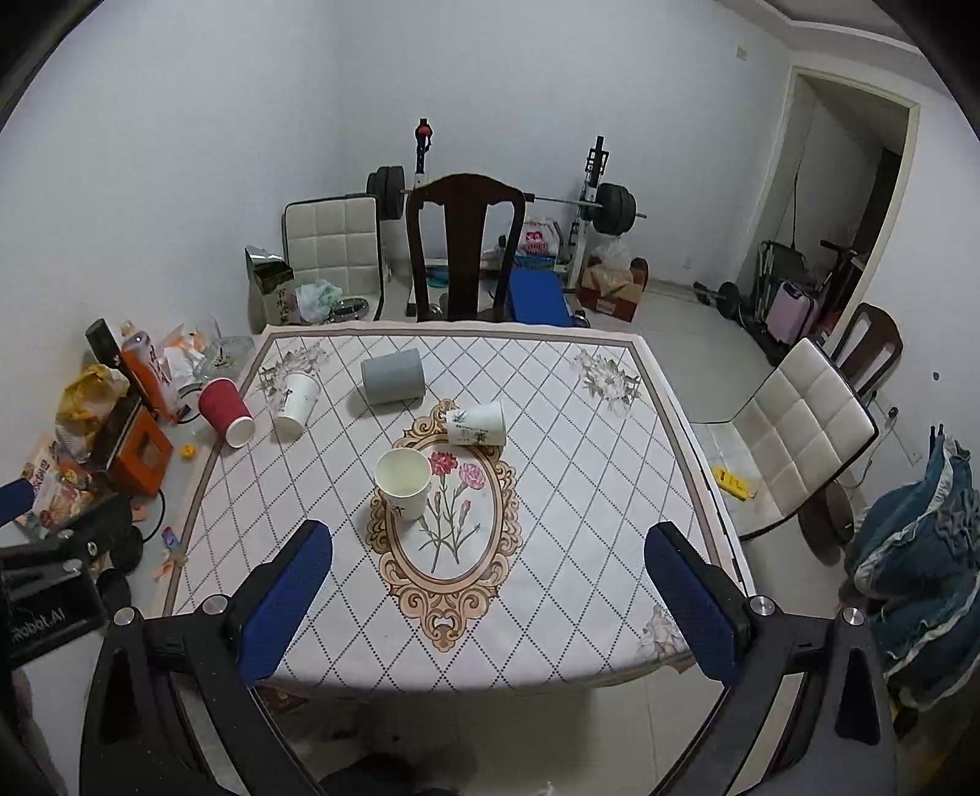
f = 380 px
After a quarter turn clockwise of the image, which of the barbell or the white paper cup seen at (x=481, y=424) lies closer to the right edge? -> the barbell
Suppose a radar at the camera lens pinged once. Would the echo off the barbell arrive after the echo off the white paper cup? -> yes
